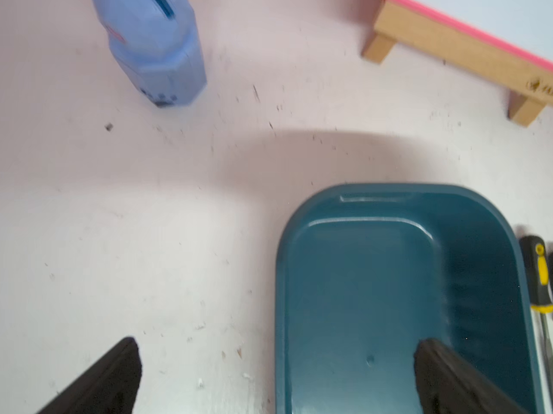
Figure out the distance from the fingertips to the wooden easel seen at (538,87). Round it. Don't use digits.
twenty-seven centimetres
